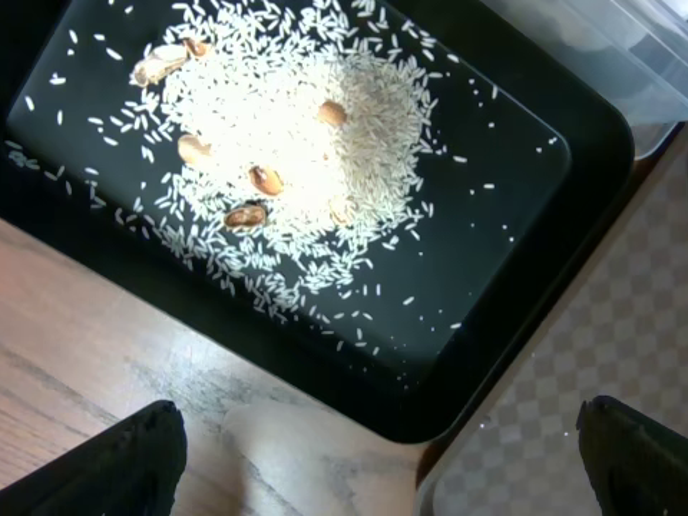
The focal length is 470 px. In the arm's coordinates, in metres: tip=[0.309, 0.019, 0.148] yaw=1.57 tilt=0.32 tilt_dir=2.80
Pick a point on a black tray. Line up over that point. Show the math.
Black tray: at (558, 185)
Spot straight below the gripper: (344, 278)
Error right in the picture ≈ 0.114 m
Error up in the picture ≈ 0.049 m
Picture right, in the arm's axes = (cos(yaw), sin(yaw)) = (cos(1.57), sin(1.57)) = (0.001, 1.000)
Picture up, in the arm's axes = (-sin(yaw), cos(yaw)) = (-1.000, 0.001)
Move = error right × picture right + error up × picture up = 0.114 × (0.001, 1.000) + 0.049 × (-1.000, 0.001) = (-0.049, 0.114) m
Target = tip + move = (0.309, 0.019) + (-0.049, 0.114) = (0.260, 0.133) m
Length of the move = √((-0.049)² + 0.114²) = 0.124 m
Lined up already (within 0.02 m)? 0.124 ≥ 0.02, so no
